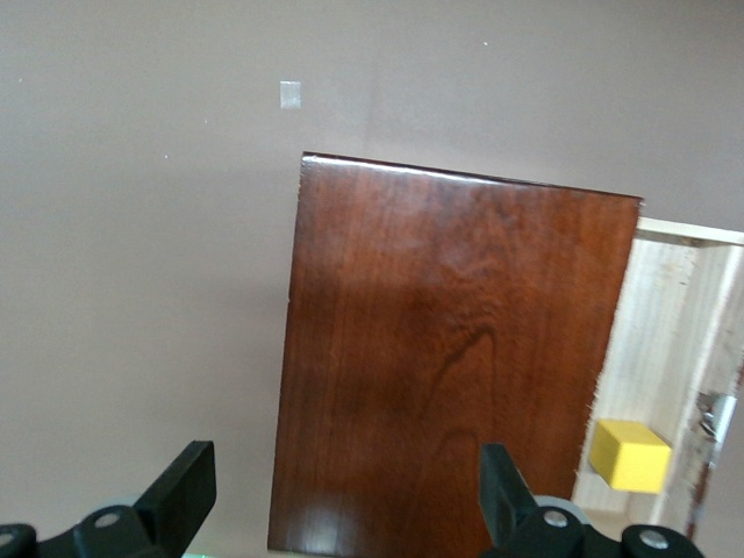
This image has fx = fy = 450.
Input: What advance is still needed to bring the fingertips level with the block, in centimetres?
Output: 24.6
Input: what in-plane offset gets the end effector aligned with the block in the wrist cam view
In centimetres, please. Positive means right and up.
Output: (+25.0, -11.9)
